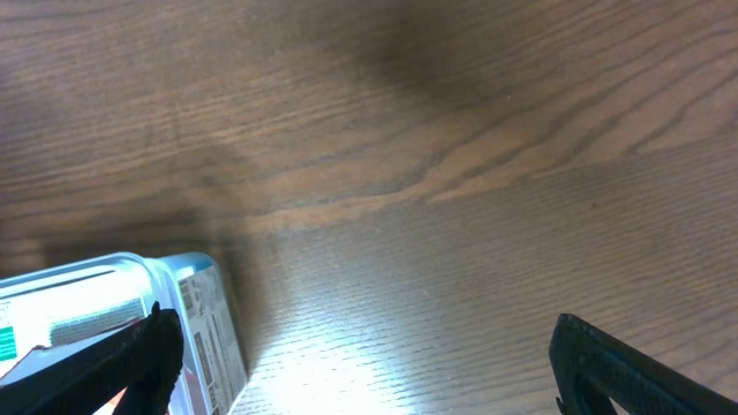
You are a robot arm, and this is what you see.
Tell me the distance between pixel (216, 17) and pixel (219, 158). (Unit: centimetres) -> Roughly 10.5 cm.
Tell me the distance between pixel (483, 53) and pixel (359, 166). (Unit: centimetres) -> Roughly 12.1 cm.
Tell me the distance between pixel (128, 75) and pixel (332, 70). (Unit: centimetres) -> Roughly 15.4 cm.
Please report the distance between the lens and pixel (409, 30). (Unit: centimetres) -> 27.0 cm or so.
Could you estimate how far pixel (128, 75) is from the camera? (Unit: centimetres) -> 27.9 cm from the camera.
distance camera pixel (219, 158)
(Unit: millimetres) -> Its depth is about 276 mm.
